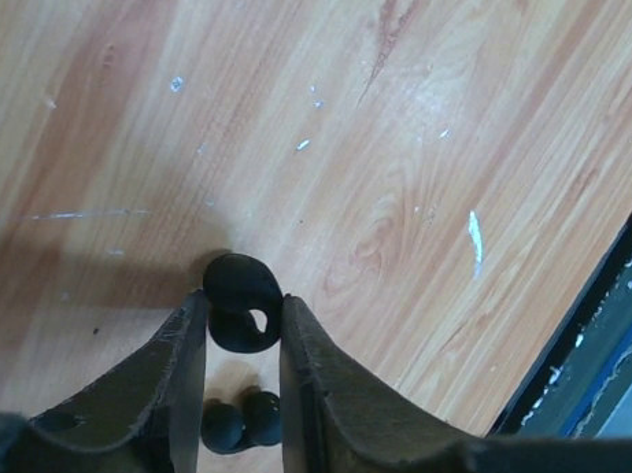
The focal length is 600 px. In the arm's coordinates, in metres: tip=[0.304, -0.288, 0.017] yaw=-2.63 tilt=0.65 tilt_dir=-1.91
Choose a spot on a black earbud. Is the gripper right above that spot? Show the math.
Black earbud: at (241, 428)
Going straight down, the gripper lands at: (240, 305)
Error right in the image ~ 0.003 m
Error up in the image ~ -0.048 m
Image right, in the arm's axes = (cos(yaw), sin(yaw)) = (cos(-2.63), sin(-2.63)) = (-0.872, -0.490)
Image up, in the arm's axes = (-sin(yaw), cos(yaw)) = (0.490, -0.872)
Move = error right * image right + error up * image up = 0.003 * (-0.872, -0.490) + (-0.048) * (0.490, -0.872) = (-0.026, 0.040) m
Target = tip + move = (0.304, -0.288) + (-0.026, 0.040) = (0.278, -0.248) m
Distance to move = sqrt((-0.026)**2 + 0.040**2) = 0.048 m
Lined up (within 0.02 m)? 0.048 >= 0.02, so no
